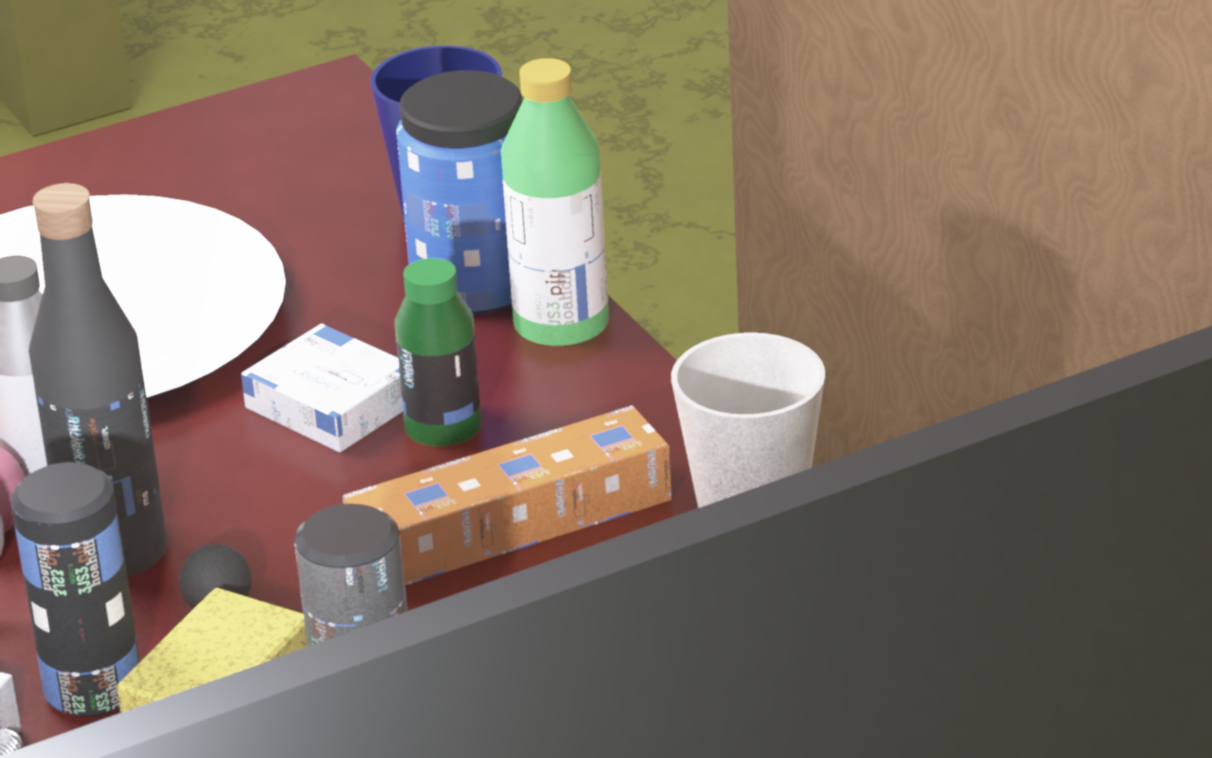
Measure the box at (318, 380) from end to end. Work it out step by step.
Physical size ≈ 8.5 cm
Edges: (268, 357), (392, 416)
Apparent size = √((392 − 268)² + (416 − 357)²) = 137 px
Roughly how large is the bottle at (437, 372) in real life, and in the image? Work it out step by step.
Physical size ≈ 11.4 cm
Edges: (428, 258), (444, 446)
Apparent size = √((444 − 428)² + (446 − 258)²) = 189 px
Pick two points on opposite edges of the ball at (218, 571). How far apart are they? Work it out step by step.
Physical size ≈ 3.9 cm
Edges: (179, 581), (248, 565)
Apparent size = √((248 − 179)² + (581 − 565)²) = 71 px
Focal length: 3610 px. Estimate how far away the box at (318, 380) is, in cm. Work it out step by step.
Depth = focal length × physical size / apparent size = 3610 × 8.5 / 137 = 224.0 cm
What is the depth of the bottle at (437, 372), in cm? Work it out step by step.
Depth = focal length × physical size / apparent size = 3610 × 11.4 / 189 = 217.7 cm
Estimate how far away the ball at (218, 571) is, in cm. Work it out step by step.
Depth = focal length × physical size / apparent size = 3610 × 3.9 / 71 = 198.3 cm
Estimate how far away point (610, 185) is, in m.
3.603
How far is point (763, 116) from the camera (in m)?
2.687
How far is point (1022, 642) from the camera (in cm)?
152.6
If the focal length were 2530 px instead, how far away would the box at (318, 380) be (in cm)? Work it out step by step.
Depth = focal length × physical size / apparent size = 2530 × 8.5 / 137 = 157.0 cm
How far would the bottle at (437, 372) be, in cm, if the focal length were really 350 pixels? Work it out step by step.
Depth = focal length × physical size / apparent size = 350 × 11.4 / 189 = 21.1 cm
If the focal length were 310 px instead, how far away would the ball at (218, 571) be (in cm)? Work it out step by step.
Depth = focal length × physical size / apparent size = 310 × 3.9 / 71 = 17.0 cm
